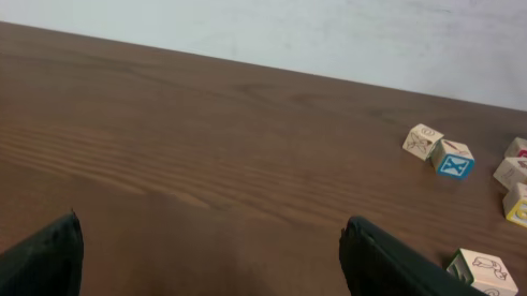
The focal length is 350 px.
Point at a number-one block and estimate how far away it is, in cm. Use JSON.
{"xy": [452, 156], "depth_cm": 39.1}
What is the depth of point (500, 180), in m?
0.40
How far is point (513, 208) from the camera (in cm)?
34.5
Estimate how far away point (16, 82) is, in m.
0.48
